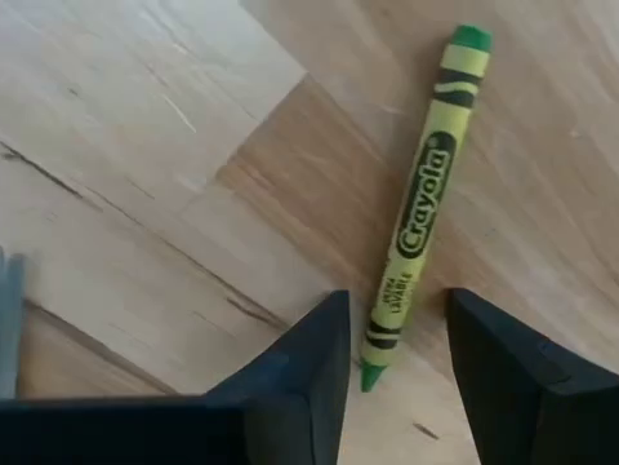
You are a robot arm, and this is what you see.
1. I want to know how far the spot at column 451, row 415 is from the camera. A rough figure will do.
122 mm
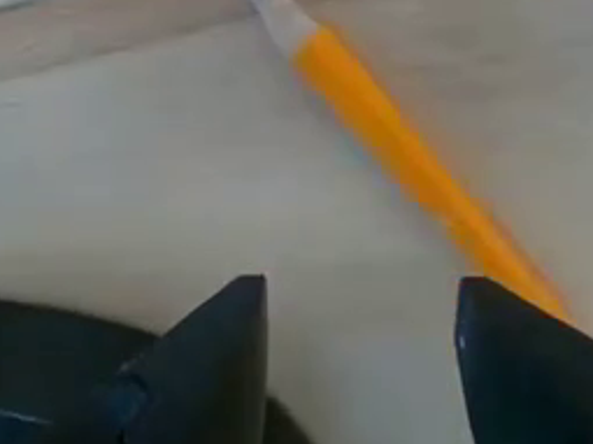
2. I want to know how far the spot at column 231, row 319 is from the camera. A rough figure will do.
90 mm
